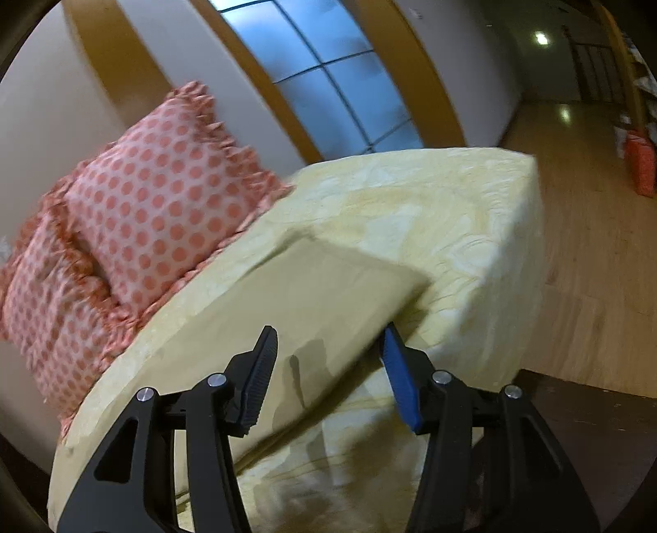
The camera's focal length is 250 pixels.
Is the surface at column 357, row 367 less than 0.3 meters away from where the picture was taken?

yes

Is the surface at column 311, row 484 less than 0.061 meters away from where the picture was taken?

no

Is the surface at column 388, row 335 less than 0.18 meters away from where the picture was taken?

yes

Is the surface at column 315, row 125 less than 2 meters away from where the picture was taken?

yes

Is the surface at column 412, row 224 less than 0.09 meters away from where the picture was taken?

no

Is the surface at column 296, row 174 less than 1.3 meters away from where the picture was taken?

yes

